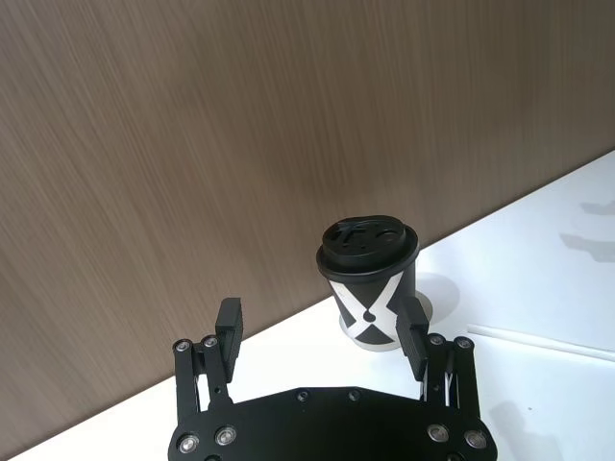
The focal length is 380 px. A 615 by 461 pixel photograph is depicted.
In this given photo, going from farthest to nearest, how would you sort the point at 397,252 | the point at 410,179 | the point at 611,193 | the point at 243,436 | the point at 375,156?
1. the point at 611,193
2. the point at 410,179
3. the point at 375,156
4. the point at 397,252
5. the point at 243,436

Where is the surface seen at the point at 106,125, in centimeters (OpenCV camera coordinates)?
(-16.4, -8.8, 30.8)

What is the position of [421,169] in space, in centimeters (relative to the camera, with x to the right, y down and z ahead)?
(13.9, -7.6, 45.6)

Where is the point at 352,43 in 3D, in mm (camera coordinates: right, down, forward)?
(45, -187, 373)

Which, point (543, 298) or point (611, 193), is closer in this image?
point (543, 298)

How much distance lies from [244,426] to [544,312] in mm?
329

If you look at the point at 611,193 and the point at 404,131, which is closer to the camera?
the point at 404,131

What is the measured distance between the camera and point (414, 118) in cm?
43.0

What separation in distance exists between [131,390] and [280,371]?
160 mm

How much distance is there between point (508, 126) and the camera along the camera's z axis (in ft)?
1.621

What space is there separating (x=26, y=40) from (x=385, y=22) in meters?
0.312

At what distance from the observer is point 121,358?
37.3cm

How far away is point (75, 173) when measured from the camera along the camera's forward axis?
1.015 feet

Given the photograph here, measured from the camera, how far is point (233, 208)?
1.227ft

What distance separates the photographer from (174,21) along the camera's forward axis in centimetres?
30.5

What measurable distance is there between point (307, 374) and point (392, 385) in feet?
0.261

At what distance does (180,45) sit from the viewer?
312mm

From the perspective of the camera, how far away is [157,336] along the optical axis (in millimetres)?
381

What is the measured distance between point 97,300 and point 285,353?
0.610 feet

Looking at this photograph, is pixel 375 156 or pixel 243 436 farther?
pixel 375 156

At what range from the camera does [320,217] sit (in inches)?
16.48

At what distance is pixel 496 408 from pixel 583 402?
0.057m

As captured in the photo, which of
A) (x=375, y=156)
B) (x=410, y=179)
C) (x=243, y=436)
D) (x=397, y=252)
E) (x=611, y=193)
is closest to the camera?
(x=243, y=436)
